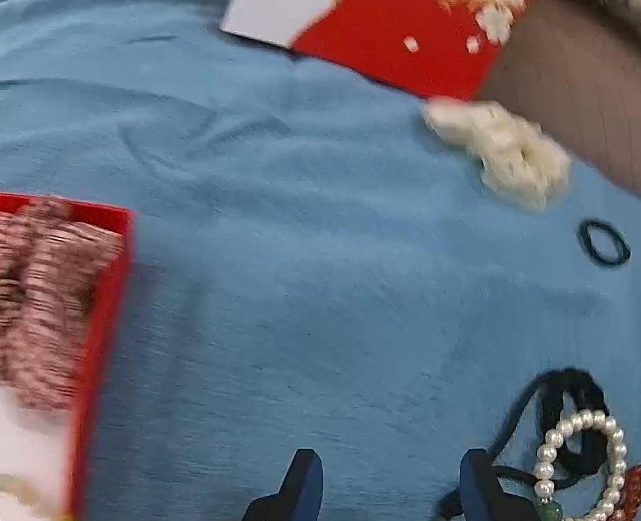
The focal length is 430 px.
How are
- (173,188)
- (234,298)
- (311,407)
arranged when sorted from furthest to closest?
(173,188)
(234,298)
(311,407)

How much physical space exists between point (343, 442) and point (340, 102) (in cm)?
24.8

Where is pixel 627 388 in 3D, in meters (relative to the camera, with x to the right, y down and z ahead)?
(0.189, 0.072, 0.207)

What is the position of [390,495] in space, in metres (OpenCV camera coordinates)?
(0.024, 0.087, 0.141)

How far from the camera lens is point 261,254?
197mm

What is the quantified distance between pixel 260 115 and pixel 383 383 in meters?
0.188

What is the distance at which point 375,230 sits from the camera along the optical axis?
224 mm

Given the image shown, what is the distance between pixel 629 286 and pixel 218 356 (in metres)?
0.305

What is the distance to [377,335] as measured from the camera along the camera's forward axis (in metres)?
0.183

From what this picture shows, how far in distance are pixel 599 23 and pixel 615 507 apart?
48.6cm

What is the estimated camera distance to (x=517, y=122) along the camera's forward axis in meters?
0.300

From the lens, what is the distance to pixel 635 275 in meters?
0.293

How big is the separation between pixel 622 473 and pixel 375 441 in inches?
5.78

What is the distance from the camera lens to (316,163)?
0.251m

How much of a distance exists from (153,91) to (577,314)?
0.310 metres

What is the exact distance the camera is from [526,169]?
0.293 metres

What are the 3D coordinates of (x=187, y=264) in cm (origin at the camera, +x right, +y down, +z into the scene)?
(-5.8, 0.0, 18.4)

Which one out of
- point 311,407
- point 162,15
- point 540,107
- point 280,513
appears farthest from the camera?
point 540,107

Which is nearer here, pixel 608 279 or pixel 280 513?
pixel 280 513

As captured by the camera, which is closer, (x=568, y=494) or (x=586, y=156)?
(x=568, y=494)

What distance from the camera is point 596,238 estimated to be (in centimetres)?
30.1

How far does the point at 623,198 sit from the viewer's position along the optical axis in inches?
15.94

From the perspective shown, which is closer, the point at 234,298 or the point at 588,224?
the point at 234,298
